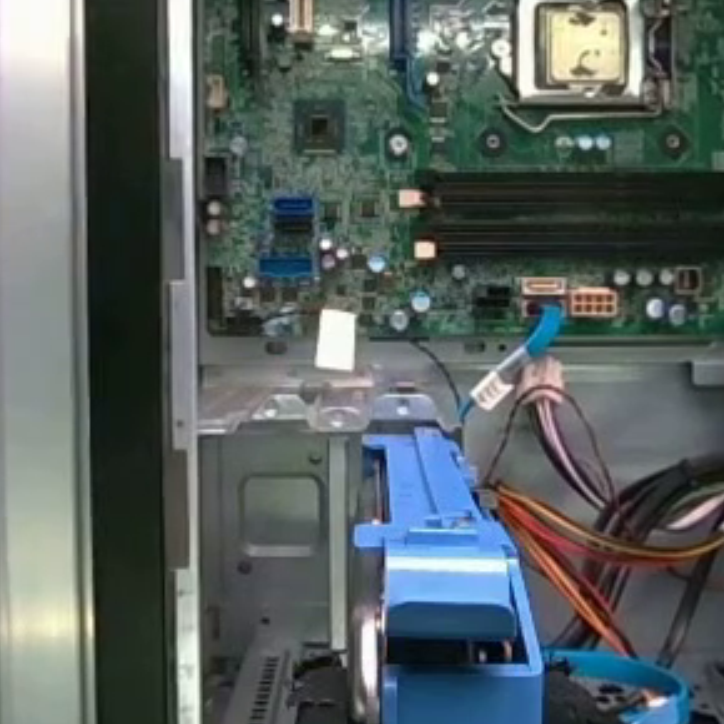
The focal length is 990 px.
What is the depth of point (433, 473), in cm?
19.6
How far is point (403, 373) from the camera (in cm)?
41.5
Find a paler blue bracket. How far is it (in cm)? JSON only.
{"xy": [460, 717], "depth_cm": 12.4}
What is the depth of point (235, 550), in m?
0.43
